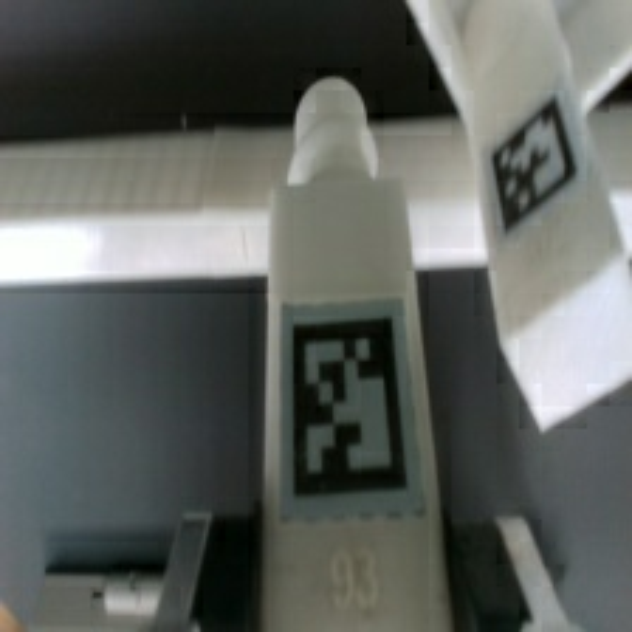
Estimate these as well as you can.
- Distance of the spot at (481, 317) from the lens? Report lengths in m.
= 0.252
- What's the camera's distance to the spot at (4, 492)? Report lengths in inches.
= 14.4
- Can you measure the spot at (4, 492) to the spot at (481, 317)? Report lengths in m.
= 0.378
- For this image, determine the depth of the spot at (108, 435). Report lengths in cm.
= 32.5
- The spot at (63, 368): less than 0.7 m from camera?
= Yep.
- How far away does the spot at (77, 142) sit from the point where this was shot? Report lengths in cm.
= 20.8
